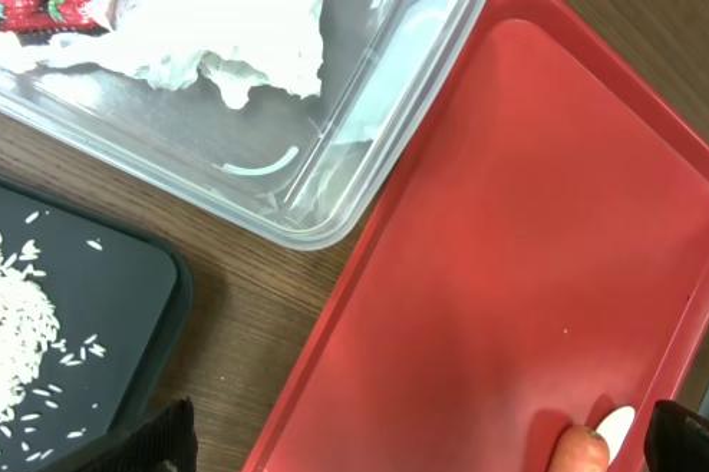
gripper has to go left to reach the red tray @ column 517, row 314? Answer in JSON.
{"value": false}
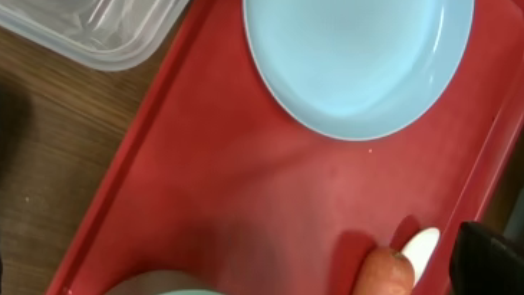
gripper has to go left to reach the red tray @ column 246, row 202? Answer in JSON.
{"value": false}
